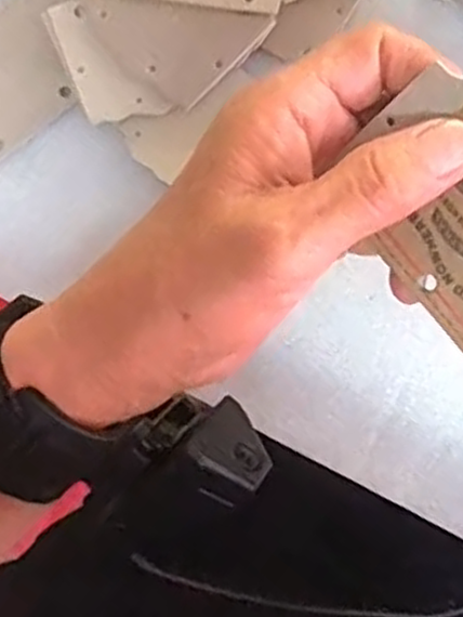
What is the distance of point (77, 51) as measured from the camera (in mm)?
334

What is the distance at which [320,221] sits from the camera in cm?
20.7

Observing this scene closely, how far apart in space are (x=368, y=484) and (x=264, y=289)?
0.126 m

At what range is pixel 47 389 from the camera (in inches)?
9.56

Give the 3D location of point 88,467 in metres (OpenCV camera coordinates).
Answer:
(-0.046, 0.052, 0.269)

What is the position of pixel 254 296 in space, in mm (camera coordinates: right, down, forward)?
(7, -3, 213)

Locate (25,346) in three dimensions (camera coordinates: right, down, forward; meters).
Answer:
(-0.060, 0.011, 0.246)

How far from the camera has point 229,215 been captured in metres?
0.213

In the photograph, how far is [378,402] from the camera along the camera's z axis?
1.009 feet

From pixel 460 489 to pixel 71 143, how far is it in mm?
211

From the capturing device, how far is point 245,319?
219 millimetres

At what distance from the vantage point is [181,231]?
0.729ft

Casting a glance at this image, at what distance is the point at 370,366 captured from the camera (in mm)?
310

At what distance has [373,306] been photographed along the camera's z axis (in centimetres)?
31.1
